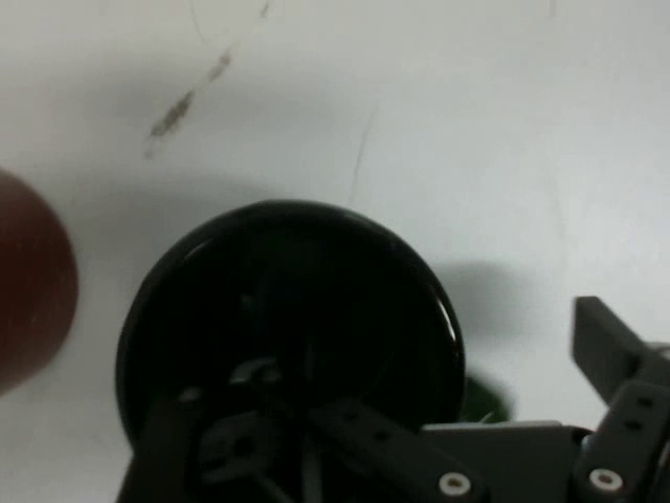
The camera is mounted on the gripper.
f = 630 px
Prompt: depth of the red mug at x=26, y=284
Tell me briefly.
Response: I'd say 7.5 inches.

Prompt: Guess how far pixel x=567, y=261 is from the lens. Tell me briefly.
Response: It's roughly 9.5 inches from the lens.

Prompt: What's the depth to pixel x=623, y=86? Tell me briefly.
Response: That's 9.2 inches.

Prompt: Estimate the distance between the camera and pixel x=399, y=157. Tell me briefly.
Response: The camera is 9.2 inches from pixel x=399, y=157.

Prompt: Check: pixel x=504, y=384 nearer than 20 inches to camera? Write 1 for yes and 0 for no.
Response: 1

